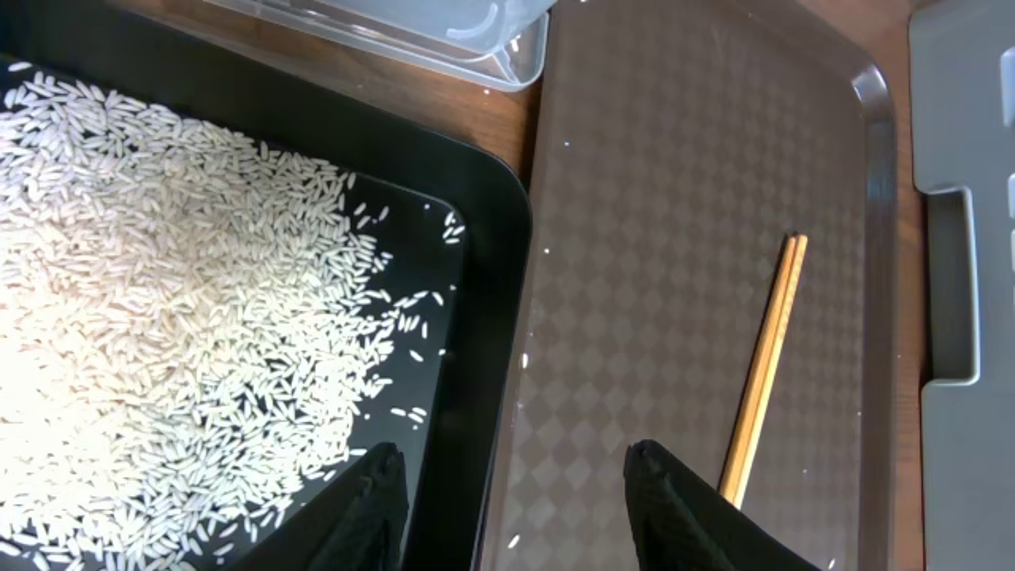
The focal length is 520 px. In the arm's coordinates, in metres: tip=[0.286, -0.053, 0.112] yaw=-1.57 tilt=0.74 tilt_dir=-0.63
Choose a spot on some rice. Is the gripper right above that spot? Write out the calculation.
Rice: at (195, 346)
Spot straight below the gripper: (358, 403)
Error right in the picture ≈ -0.056 m
Error up in the picture ≈ 0.021 m
Picture right, in the arm's axes = (cos(yaw), sin(yaw)) = (cos(-1.57), sin(-1.57)) = (0.001, -1.000)
Picture up, in the arm's axes = (-sin(yaw), cos(yaw)) = (1.000, 0.001)
Move = error right × picture right + error up × picture up = -0.056 × (0.001, -1.000) + 0.021 × (1.000, 0.001) = (0.021, 0.056) m
Target = tip + move = (0.286, -0.053) + (0.021, 0.056) = (0.307, 0.003) m
Length of the move = √(0.021² + 0.056²) = 0.060 m
Lined up (within 0.02 m)? 0.060 ≥ 0.02, so no
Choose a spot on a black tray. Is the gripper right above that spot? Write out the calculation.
Black tray: at (92, 42)
Spot straight below the gripper: (358, 403)
Error right in the picture ≈ -0.089 m
Error up in the picture ≈ 0.112 m
Picture right, in the arm's axes = (cos(yaw), sin(yaw)) = (cos(-1.57), sin(-1.57)) = (0.001, -1.000)
Picture up, in the arm's axes = (-sin(yaw), cos(yaw)) = (1.000, 0.001)
Move = error right × picture right + error up × picture up = -0.089 × (0.001, -1.000) + 0.112 × (1.000, 0.001) = (0.112, 0.089) m
Target = tip + move = (0.286, -0.053) + (0.112, 0.089) = (0.398, 0.036) m
Length of the move = √(0.112² + 0.089²) = 0.143 m
Lined up (within 0.02 m)? 0.143 ≥ 0.02, so no
